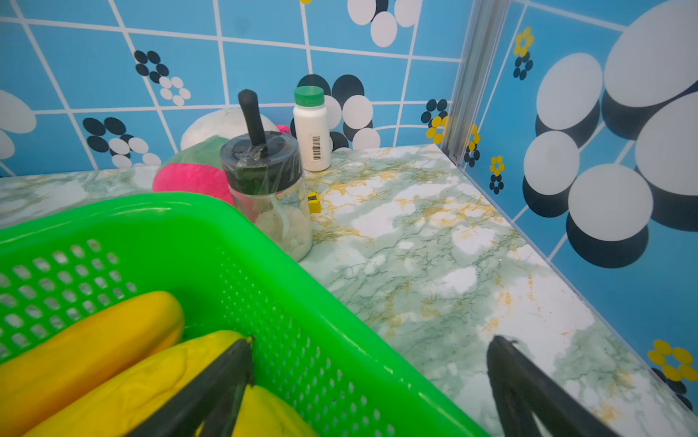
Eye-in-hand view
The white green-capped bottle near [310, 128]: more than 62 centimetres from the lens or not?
no
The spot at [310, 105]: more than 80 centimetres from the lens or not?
no
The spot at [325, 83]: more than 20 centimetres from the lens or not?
yes
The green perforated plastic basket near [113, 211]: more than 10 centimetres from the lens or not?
yes
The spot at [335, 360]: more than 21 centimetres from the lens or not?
no
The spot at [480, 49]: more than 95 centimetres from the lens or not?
no
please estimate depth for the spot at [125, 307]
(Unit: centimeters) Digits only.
15.7
